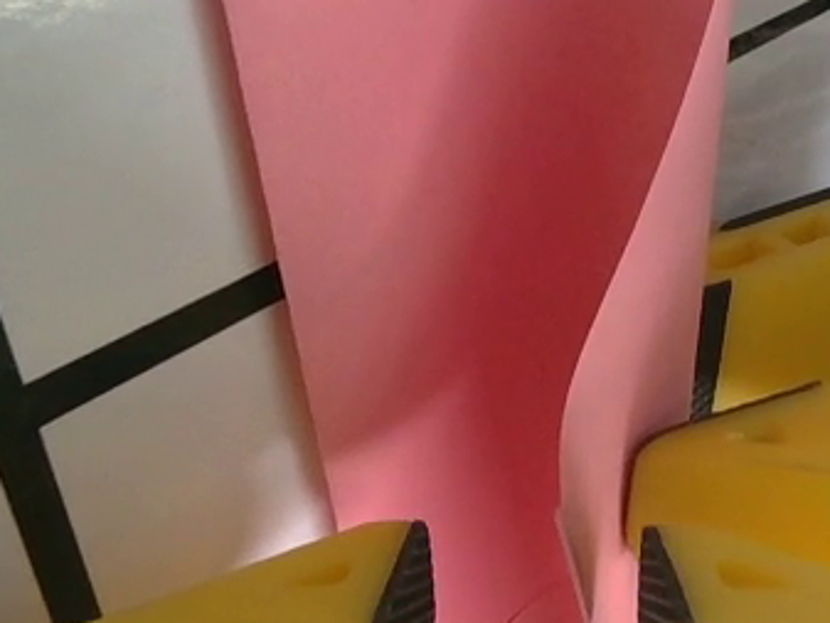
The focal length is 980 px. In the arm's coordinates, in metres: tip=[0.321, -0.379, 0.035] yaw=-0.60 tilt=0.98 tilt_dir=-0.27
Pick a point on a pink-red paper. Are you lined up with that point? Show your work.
Pink-red paper: at (481, 20)
Going straight down, the gripper lands at: (362, 499)
Offset right in the image ≈ 0.019 m
Offset up in the image ≈ 0.053 m
Image right, in the arm's axes = (cos(yaw), sin(yaw)) = (cos(-0.60), sin(-0.60)) = (0.825, -0.565)
Image up, in the arm's axes = (-sin(yaw), cos(yaw)) = (0.565, 0.825)
Move = offset right * image right + offset up * image up = 0.019 * (0.825, -0.565) + 0.053 * (0.565, 0.825) = (0.046, 0.033) m
Target = tip + move = (0.321, -0.379) + (0.046, 0.033) = (0.367, -0.346) m
Length of the move = sqrt(0.046^2 + 0.033^2) = 0.057 m
Lined up (within 0.02 m)? 0.057 >= 0.02, so no
